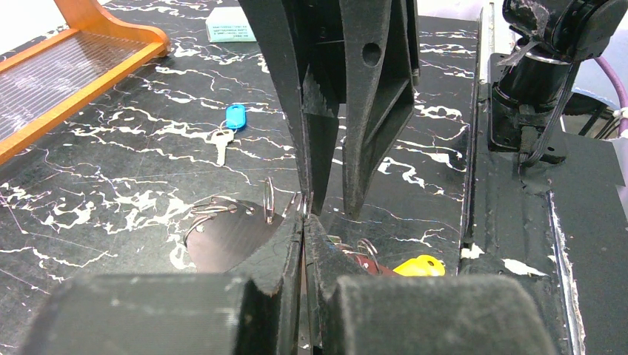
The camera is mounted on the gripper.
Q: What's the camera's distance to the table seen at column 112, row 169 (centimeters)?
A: Looks like 32.3 cm.
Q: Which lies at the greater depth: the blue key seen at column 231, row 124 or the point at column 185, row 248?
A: The blue key seen at column 231, row 124, by depth.
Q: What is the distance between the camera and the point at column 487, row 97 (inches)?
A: Depth: 15.1 in.
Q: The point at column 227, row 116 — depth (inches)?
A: Its depth is about 14.4 in.
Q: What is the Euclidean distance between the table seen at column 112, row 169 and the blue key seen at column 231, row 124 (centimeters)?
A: Estimated: 12.9 cm.
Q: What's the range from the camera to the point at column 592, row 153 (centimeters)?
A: Approximately 31.3 cm.
